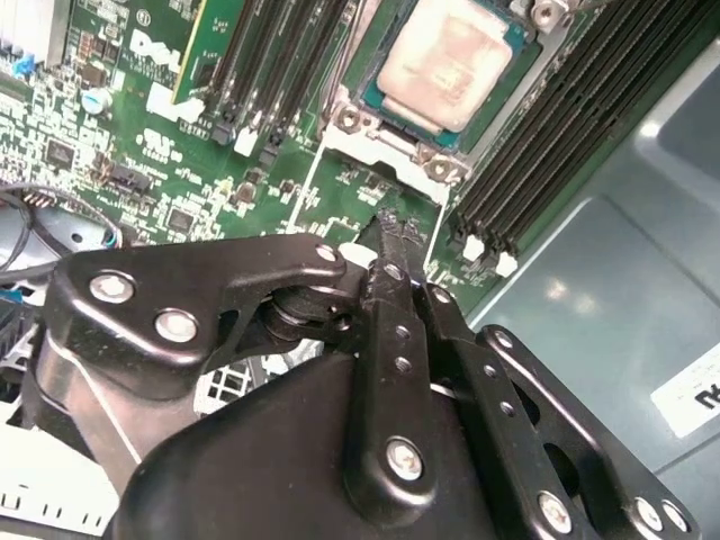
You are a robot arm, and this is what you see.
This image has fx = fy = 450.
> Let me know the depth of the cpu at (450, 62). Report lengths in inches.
6.8 in
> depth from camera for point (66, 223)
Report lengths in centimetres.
23.5 cm
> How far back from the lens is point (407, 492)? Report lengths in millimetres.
58 mm
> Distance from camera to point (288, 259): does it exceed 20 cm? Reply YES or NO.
NO
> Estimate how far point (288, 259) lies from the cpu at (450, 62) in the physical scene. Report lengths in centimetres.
11.7 cm
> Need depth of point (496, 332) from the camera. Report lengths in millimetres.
122 mm
